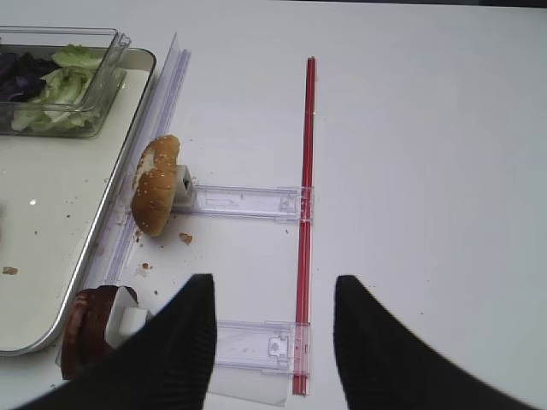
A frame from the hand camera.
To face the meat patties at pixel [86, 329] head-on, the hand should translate 12.6 cm to the left and 11.5 cm down.
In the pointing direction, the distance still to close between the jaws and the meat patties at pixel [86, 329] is 13.0 cm.
